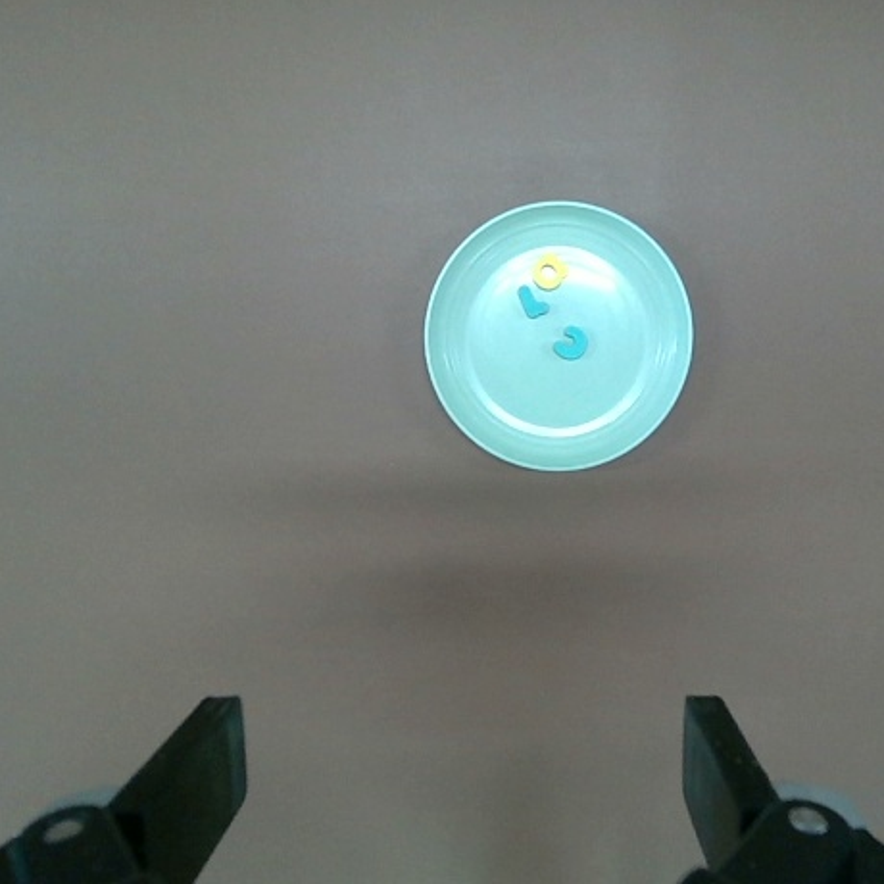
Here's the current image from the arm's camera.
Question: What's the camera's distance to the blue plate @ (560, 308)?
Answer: 22.1 inches.

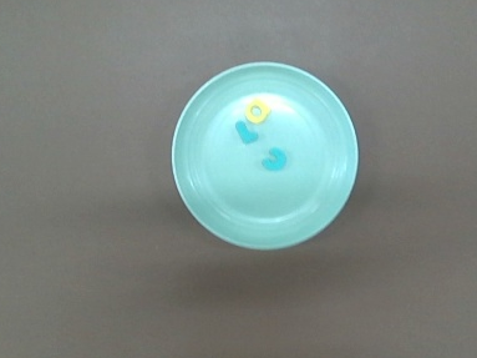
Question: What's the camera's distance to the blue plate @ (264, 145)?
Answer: 20.7 inches.

